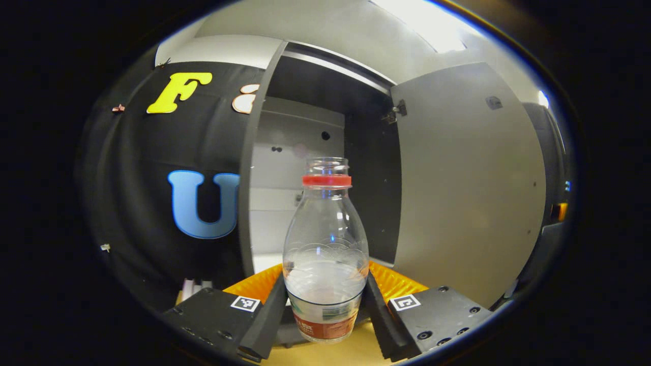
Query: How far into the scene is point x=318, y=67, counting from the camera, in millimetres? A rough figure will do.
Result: 300 millimetres
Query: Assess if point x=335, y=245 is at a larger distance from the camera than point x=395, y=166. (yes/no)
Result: No
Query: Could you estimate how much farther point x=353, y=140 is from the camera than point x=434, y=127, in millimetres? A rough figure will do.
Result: 277 millimetres
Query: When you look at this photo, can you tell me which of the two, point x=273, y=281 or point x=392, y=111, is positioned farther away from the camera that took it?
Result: Point x=392, y=111
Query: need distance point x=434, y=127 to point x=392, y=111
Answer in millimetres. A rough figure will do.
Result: 151 millimetres
